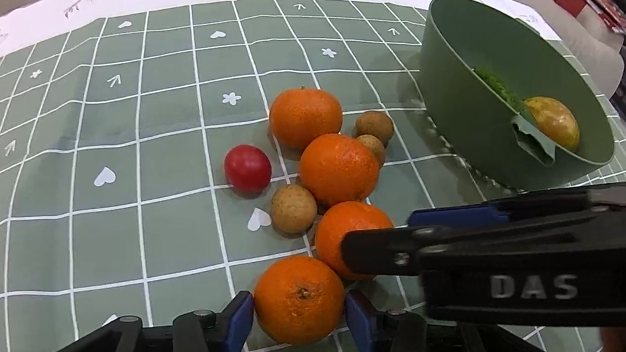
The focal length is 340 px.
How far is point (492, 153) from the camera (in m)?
0.20
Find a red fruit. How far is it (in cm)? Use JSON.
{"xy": [247, 168], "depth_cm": 18.9}
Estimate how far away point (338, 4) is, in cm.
34.0
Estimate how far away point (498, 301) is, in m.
0.08
